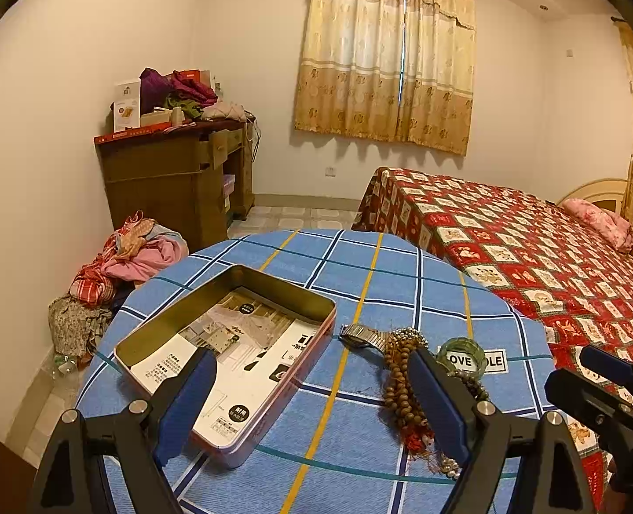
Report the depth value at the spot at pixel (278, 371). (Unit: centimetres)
25.3 cm.

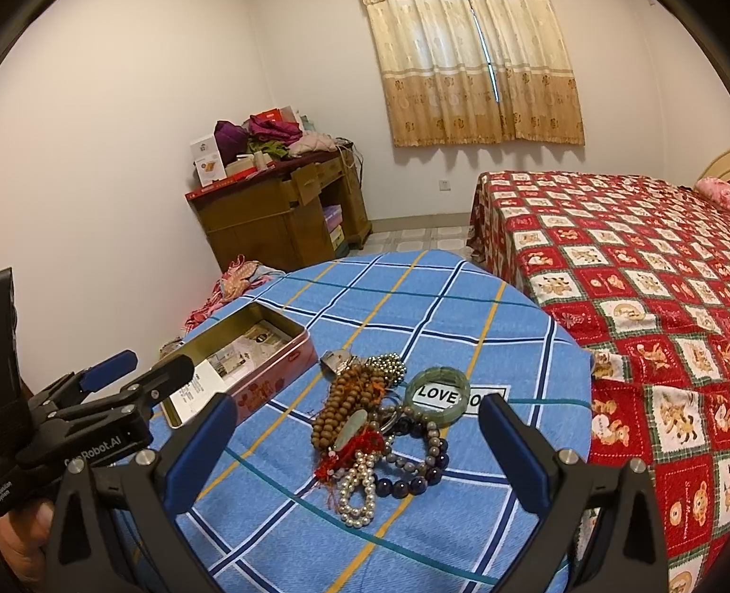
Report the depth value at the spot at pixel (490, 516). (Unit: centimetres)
14.4 cm.

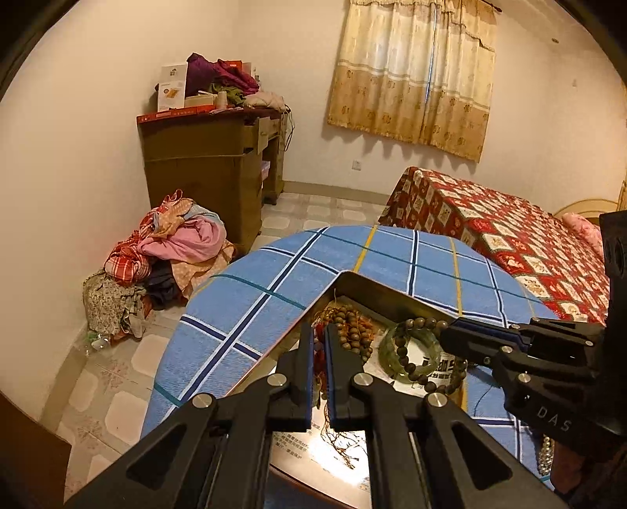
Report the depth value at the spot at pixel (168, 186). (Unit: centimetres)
101.5 cm.

